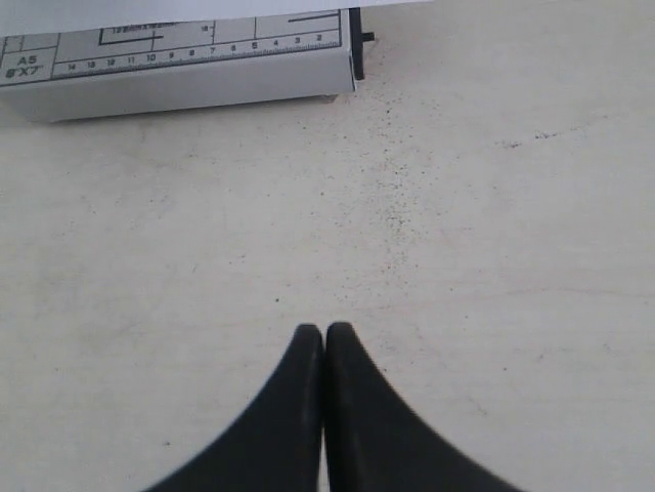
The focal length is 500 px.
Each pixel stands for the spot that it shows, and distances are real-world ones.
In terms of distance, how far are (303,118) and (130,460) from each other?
0.168 m

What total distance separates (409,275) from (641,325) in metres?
0.089

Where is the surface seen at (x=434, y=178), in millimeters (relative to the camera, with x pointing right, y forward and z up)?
(49, 229, 21)

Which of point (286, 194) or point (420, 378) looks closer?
point (420, 378)

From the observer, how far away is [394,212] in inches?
8.90

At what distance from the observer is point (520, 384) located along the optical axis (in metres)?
0.195

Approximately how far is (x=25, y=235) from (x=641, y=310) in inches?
10.88

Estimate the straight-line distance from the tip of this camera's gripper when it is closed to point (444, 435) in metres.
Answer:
0.098

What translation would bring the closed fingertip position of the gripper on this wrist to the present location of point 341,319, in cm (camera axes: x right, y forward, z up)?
(0.7, 9.3, -0.8)

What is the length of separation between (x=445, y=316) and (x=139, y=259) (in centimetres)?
14.0

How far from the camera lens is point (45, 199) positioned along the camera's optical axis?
255 mm

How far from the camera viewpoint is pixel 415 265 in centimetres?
21.7

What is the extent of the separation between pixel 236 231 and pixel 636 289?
16.8 cm

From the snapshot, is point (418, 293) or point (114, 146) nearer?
point (418, 293)

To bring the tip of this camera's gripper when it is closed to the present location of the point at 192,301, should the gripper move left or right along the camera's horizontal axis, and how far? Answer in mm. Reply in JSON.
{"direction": "left", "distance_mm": 59}

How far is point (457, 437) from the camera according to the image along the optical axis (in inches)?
7.55

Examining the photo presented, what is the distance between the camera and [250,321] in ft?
0.717

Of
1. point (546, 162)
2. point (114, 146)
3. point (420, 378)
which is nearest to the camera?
point (420, 378)

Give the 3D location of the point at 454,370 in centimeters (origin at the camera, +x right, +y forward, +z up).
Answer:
(5.1, 20.0, -5.8)

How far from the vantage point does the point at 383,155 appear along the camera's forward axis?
0.776ft

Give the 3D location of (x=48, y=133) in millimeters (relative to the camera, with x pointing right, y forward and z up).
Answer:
(-146, 269, 48)

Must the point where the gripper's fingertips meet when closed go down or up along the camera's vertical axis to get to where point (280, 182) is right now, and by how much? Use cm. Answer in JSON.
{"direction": "up", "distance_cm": 5.2}

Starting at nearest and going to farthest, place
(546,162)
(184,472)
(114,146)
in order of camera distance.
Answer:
(184,472)
(546,162)
(114,146)

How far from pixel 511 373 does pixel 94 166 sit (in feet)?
0.711

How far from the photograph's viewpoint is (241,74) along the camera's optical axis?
0.230 meters

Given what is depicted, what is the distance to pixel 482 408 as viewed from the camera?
19.4cm

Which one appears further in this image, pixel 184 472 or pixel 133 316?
pixel 133 316
